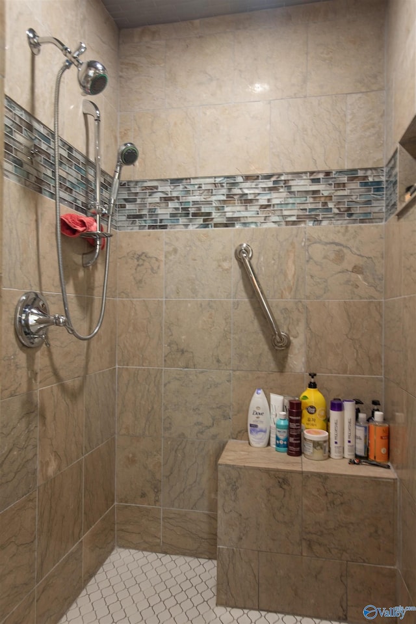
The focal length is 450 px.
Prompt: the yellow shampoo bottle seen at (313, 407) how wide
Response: Somewhere near 10 cm.

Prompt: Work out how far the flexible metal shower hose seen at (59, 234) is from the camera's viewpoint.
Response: It's roughly 142 cm from the lens.

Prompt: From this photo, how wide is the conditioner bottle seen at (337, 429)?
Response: 5 cm, roughly.

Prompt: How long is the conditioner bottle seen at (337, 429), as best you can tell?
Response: Roughly 23 cm at its longest.

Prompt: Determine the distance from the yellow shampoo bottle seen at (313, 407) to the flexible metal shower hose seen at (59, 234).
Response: About 115 cm apart.

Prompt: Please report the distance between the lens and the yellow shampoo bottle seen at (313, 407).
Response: The camera is 180 cm from the yellow shampoo bottle seen at (313, 407).

